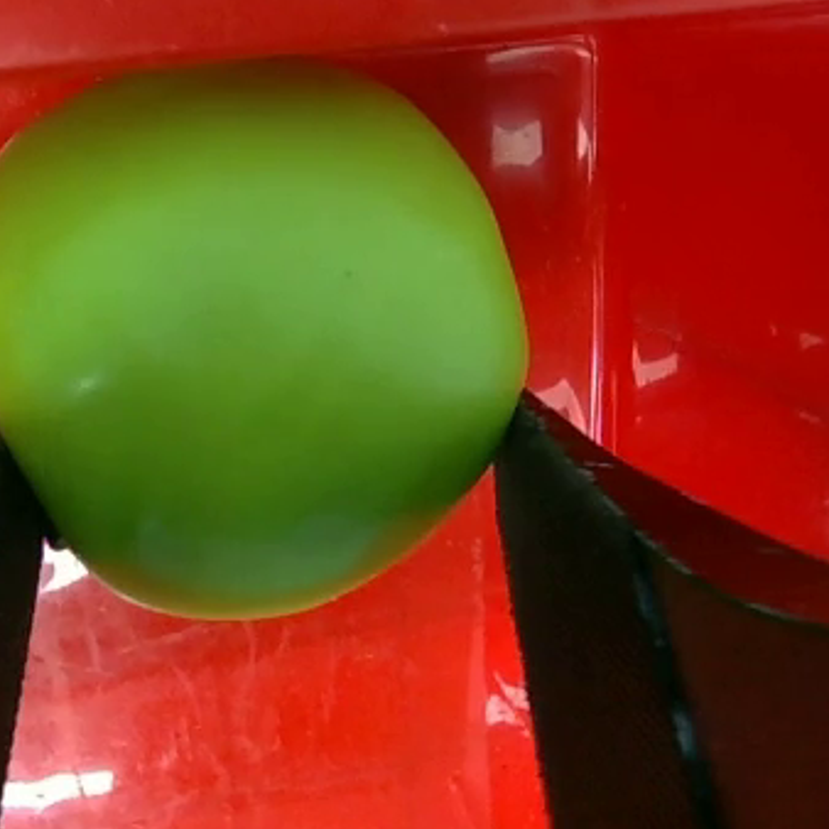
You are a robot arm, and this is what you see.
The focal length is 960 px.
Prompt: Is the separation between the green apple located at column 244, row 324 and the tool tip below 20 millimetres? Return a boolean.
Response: false

